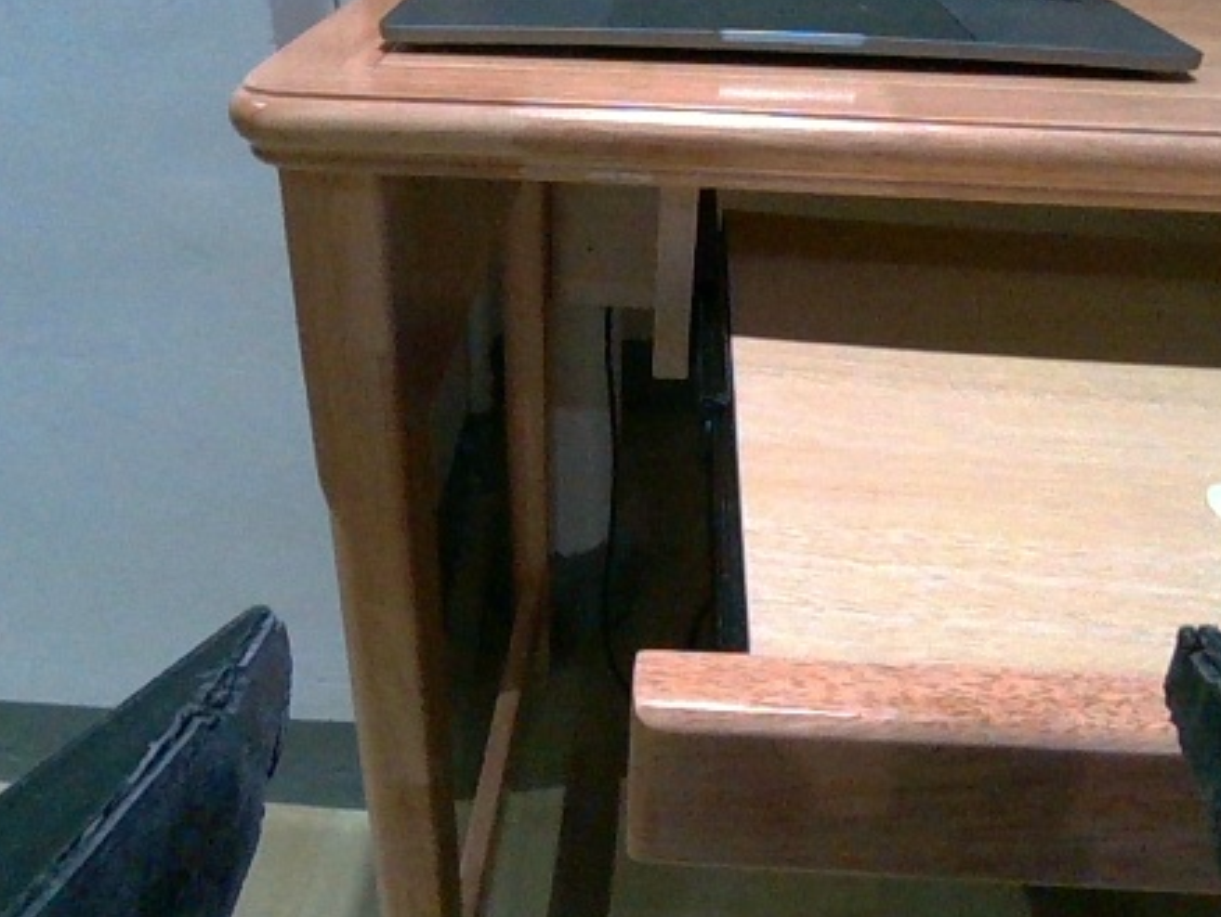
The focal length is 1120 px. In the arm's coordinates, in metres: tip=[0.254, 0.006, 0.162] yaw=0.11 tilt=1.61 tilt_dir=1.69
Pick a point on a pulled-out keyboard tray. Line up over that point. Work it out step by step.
Pulled-out keyboard tray: pixel (910, 714)
Spot straight below the gripper: below the image
Error right in the image ~ 0.049 m
Error up in the image ~ 0.085 m
Image right, in the arm's axes = (cos(yaw), sin(yaw)) = (cos(0.11), sin(0.11)) = (0.994, 0.110)
Image up, in the arm's axes = (-sin(yaw), cos(yaw)) = (-0.110, 0.994)
Move = error right * image right + error up * image up = 0.049 * (0.994, 0.110) + 0.085 * (-0.110, 0.994) = (0.039, 0.090) m
Target = tip + move = (0.254, 0.006) + (0.039, 0.090) = (0.293, 0.096) m
Length of the move = sqrt(0.039**2 + 0.090**2) = 0.098 m
Already lined up (within 0.02 m)? 0.098 >= 0.02, so no
